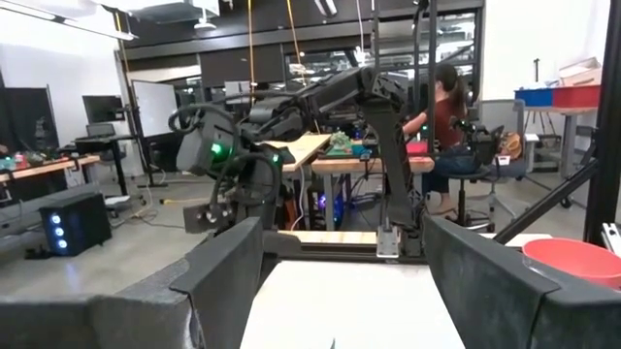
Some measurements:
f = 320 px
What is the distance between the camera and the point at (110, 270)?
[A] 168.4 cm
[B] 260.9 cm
[B] 260.9 cm
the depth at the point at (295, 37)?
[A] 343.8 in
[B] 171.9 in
[B] 171.9 in
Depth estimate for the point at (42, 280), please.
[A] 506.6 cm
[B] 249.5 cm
[B] 249.5 cm
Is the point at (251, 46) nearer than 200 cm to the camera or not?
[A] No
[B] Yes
[A] No
